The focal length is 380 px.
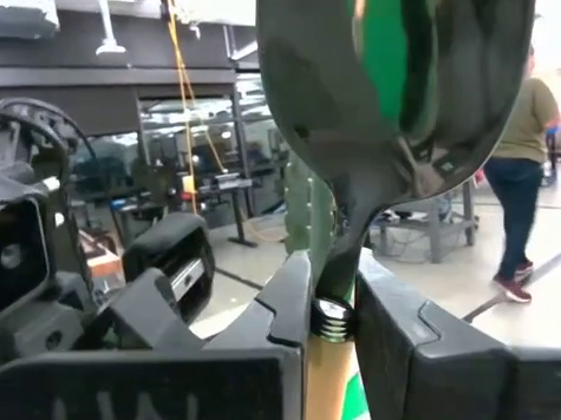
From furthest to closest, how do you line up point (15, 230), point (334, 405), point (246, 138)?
point (246, 138), point (15, 230), point (334, 405)

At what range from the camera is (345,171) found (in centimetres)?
9.2

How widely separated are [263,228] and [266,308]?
5.680 metres

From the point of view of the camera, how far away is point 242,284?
368.6 centimetres

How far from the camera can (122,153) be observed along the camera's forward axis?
181.58 inches

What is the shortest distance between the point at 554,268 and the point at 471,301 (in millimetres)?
825

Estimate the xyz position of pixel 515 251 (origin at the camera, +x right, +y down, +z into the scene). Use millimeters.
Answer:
(1645, 293, 2572)

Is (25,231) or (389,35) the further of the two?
(25,231)

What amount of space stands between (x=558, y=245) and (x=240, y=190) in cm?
381.3

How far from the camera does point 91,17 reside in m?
4.765

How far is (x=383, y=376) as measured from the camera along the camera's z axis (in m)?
0.073

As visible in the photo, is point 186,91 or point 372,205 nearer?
point 372,205

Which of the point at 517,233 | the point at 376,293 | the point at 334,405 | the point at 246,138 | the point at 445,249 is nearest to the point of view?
the point at 376,293

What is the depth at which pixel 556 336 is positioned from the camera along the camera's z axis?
6.499 ft

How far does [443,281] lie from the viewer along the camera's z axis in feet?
9.678

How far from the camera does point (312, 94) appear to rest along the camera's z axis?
0.291ft

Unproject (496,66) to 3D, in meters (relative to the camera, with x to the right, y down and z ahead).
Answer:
(0.044, -0.029, 0.076)

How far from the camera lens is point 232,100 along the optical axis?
5567 mm

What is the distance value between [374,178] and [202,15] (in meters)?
5.823

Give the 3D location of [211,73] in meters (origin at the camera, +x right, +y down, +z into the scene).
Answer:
(-0.956, -1.926, 5.452)

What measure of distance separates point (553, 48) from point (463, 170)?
5.586 meters

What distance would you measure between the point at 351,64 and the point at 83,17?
5.709m

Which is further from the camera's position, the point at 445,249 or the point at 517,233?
the point at 445,249
